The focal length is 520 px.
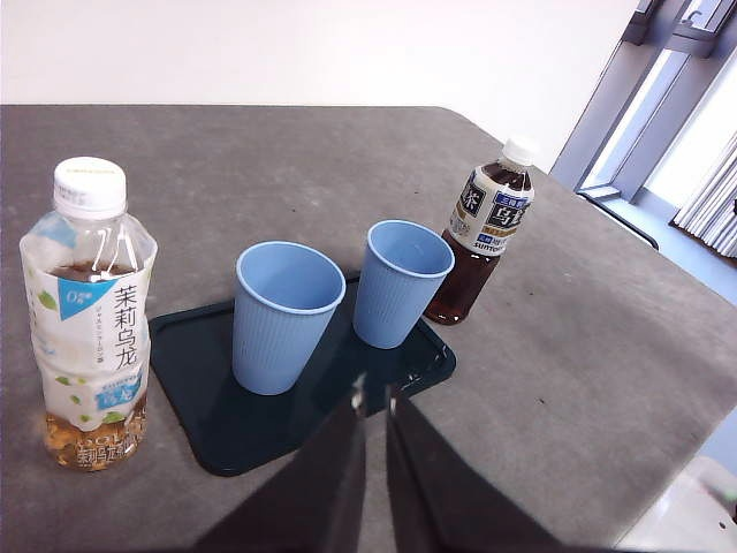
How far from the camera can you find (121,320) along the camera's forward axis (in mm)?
277

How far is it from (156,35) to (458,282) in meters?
0.549

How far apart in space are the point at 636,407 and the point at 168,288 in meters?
0.513

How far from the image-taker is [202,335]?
470mm

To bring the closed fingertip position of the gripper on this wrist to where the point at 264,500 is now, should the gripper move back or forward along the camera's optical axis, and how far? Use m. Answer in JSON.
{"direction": "back", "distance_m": 0.046}

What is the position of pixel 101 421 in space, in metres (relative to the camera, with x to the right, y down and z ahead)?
(-0.168, 0.087, 0.321)

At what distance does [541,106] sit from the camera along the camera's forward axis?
5.020ft

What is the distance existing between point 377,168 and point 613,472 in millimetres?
557

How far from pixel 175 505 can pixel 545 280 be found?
559mm

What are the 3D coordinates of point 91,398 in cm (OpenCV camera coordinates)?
(-16.4, 6.9, 30.2)

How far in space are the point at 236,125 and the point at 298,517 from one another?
0.822 meters

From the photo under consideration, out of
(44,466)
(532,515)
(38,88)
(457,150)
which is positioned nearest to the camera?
(44,466)

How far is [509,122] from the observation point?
4.841 feet

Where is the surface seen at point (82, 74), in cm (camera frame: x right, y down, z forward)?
(-39.3, -27.2, 70.0)

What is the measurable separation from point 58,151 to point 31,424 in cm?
38.0

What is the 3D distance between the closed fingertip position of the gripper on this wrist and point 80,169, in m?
0.205

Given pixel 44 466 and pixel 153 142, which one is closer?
pixel 44 466

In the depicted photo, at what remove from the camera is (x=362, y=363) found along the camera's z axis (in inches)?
19.81

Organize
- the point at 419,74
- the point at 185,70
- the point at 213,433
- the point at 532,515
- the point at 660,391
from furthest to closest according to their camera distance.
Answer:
the point at 419,74, the point at 185,70, the point at 660,391, the point at 532,515, the point at 213,433

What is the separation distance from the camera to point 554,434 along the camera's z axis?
512 millimetres

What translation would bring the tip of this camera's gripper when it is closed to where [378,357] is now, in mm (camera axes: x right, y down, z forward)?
(0, 49, 392)

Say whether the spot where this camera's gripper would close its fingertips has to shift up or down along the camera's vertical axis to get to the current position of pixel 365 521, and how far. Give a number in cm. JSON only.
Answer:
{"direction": "down", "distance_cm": 14.9}

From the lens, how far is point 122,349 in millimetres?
290

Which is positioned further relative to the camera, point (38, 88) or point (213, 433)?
point (38, 88)

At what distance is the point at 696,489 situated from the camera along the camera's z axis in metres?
0.513

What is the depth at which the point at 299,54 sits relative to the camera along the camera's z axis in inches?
35.65

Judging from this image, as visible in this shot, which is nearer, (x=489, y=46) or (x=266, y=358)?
(x=266, y=358)
